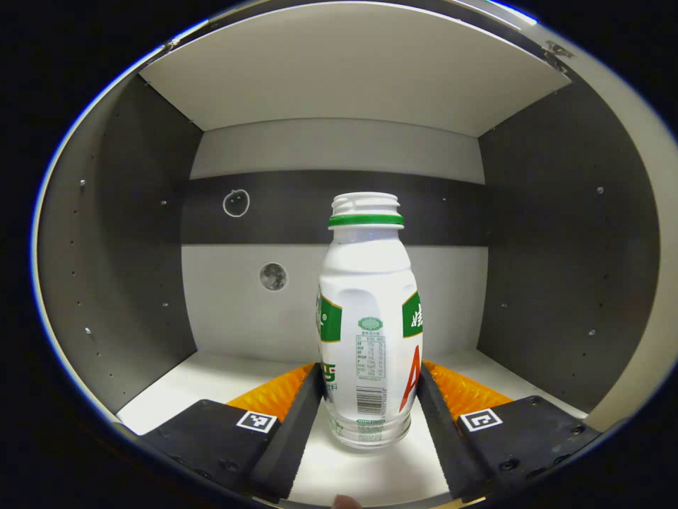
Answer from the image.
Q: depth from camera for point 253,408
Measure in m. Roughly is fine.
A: 0.08 m
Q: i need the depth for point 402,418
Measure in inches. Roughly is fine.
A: 4 in
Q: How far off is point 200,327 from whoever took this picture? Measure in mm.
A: 309 mm
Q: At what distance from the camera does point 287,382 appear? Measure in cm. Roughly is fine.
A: 11 cm
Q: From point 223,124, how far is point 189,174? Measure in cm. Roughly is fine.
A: 11 cm
